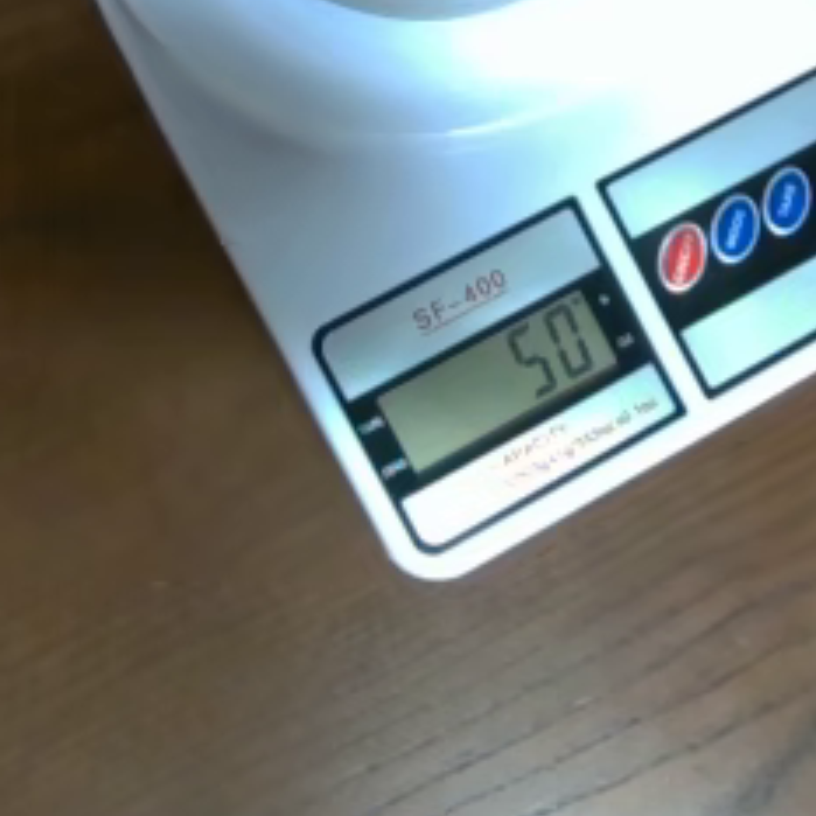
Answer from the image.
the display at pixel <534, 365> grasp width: 1.9 cm
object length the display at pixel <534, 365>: 5.0 cm
